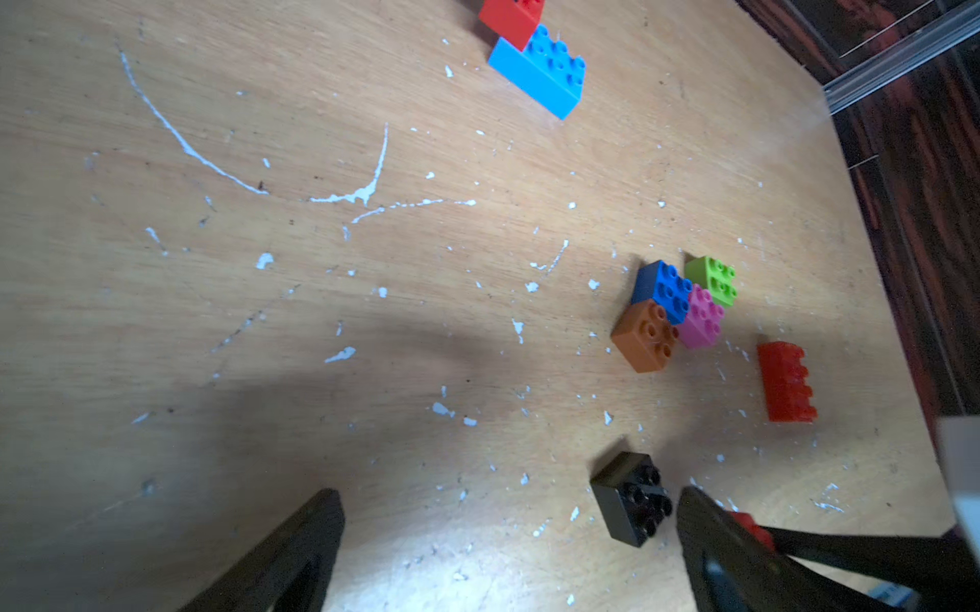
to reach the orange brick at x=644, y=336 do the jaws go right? Yes.
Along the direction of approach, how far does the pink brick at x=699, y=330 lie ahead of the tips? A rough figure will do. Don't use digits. Fifteen centimetres.
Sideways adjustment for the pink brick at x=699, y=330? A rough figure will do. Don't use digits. Fourteen centimetres right.
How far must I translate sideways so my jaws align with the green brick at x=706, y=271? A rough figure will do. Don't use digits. Sixteen centimetres right.
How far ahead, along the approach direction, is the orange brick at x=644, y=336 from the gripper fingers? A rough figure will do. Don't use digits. Twelve centimetres.
